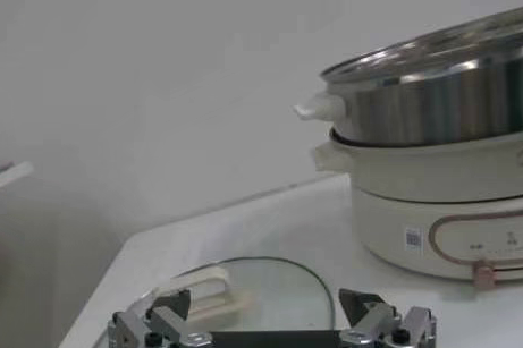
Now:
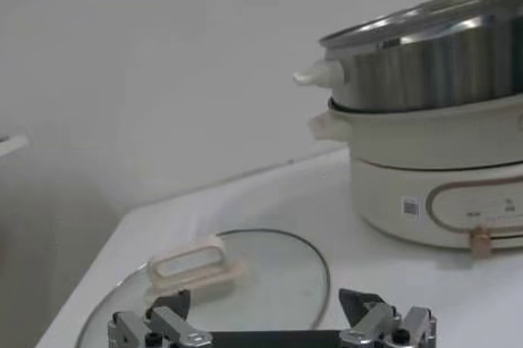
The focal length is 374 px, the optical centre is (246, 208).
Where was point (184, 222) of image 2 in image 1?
[187, 248]
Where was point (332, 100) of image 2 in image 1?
[334, 131]
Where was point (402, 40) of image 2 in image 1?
[401, 79]
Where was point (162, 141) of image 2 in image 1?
[165, 166]
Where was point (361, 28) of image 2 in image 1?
[361, 60]
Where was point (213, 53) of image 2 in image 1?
[216, 82]
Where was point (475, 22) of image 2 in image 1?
[473, 64]
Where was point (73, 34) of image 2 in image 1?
[78, 64]
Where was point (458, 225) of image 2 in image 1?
[461, 257]
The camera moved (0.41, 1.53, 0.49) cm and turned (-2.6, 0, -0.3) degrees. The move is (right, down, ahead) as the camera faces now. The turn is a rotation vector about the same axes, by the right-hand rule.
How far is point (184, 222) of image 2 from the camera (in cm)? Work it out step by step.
Same point in image 1: (187, 248)
Lens distortion: small
Without the rotation = (187, 248) rotated by (2.6, 0, 0.3) degrees = (187, 231)
Disparity in y = 231 - 222 = 9 px, too small to triangulate
Depth ~ 63.3 cm
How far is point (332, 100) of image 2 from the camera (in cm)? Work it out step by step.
Same point in image 1: (334, 131)
Lens distortion: small
Without the rotation = (334, 131) rotated by (2.6, 0, 0.3) degrees = (335, 114)
Disparity in y = 114 - 100 = 14 px
Pixels from centre = 114 - 208 = -94 px
Depth = (focal length * move down - pixels from centre * move ahead) / disparity = (374 * 1.53 - (-94) * 0.49) / 14 = (572.22 - (-46.06)) / 14 = 618.28 / 14 = 44.2 cm
